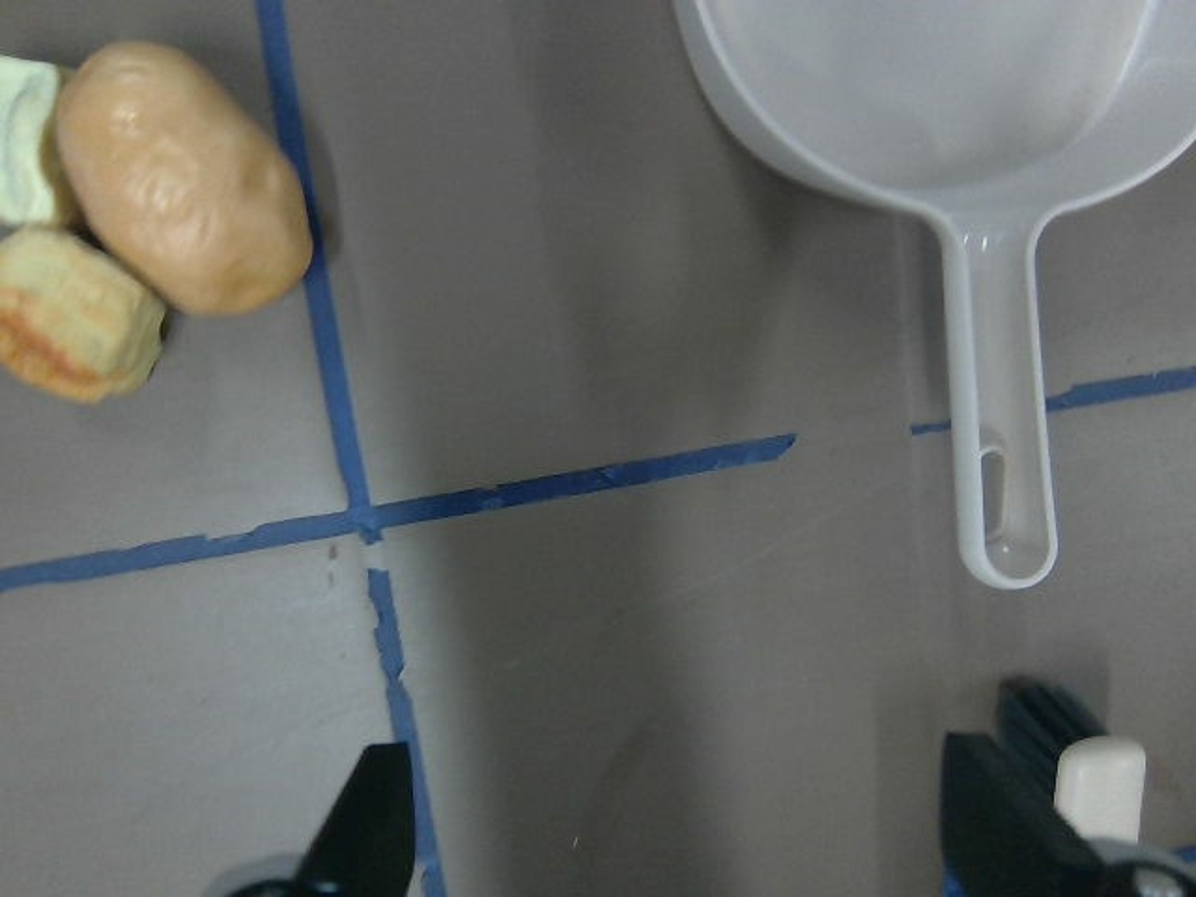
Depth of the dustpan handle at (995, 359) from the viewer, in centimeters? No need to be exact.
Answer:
31 centimeters
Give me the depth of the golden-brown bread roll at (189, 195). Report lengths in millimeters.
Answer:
278 millimeters
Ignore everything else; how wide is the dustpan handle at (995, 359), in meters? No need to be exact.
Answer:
0.03 meters
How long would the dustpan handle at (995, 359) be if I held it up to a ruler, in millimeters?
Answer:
131 millimeters
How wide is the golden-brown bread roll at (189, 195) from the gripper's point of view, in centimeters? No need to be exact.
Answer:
6 centimeters
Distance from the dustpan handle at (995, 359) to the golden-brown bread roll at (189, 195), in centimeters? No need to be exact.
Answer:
28 centimeters
